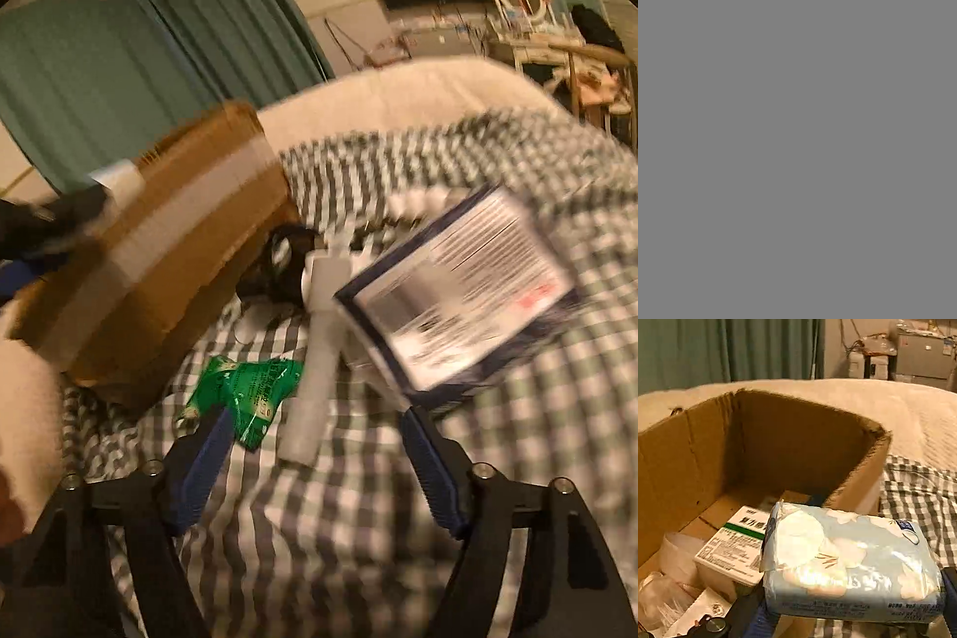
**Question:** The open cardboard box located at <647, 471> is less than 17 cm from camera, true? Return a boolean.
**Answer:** false

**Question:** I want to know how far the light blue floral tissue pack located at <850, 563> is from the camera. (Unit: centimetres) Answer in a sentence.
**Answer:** The light blue floral tissue pack located at <850, 563> lies at roughly 10.4 cm from the camera.

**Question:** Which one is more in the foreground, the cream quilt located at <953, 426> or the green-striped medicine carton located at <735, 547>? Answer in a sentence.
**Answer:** Of the two, the cream quilt located at <953, 426> and the green-striped medicine carton located at <735, 547>, the one nearest the camera is the green-striped medicine carton.

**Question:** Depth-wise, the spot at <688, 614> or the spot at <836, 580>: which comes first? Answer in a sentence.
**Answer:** Of the spot at <836, 580> and the spot at <688, 614>, the one nearer the lens is the spot at <836, 580>.

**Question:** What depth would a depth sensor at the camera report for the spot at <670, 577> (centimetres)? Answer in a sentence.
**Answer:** Relative to the camera, the spot at <670, 577> sits at a depth of 22.7 cm.

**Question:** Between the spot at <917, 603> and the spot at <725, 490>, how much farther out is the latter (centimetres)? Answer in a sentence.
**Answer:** The spot at <725, 490> sits deeper in the scene than the spot at <917, 603>, by 31.4 cm.

